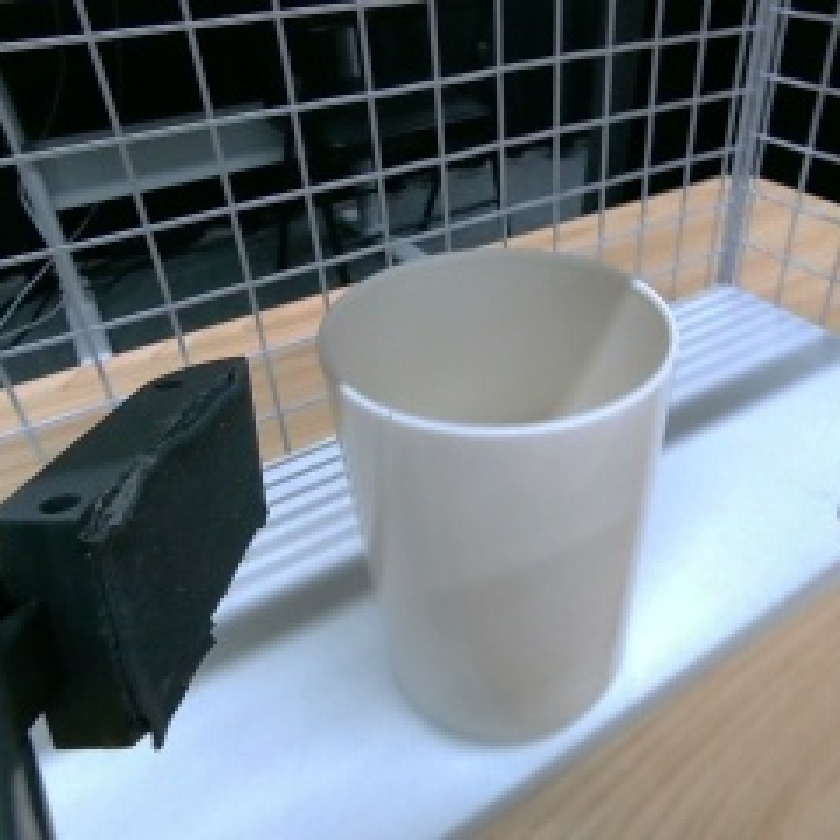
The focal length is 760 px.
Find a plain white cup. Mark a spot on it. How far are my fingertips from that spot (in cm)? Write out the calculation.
Where the fingertips would meet: at (569, 470), depth: about 11.4 cm
Plain white cup: at (498, 509), depth: about 13.6 cm
Forward = object depth - fingertip depth = 13.6 - 11.4 = 2.2 cm
Right of the fingertips: about -1.1 cm
Down from the fingertips: about 0.8 cm
Total distance = sqrt(forward^2 + right^2 + down^2) = sqrt(2.2^2 + (-1.1)^2 + 0.8^2) = 2.6 cm
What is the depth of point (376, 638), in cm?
21.3
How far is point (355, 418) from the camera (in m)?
0.136
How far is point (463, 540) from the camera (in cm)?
14.2
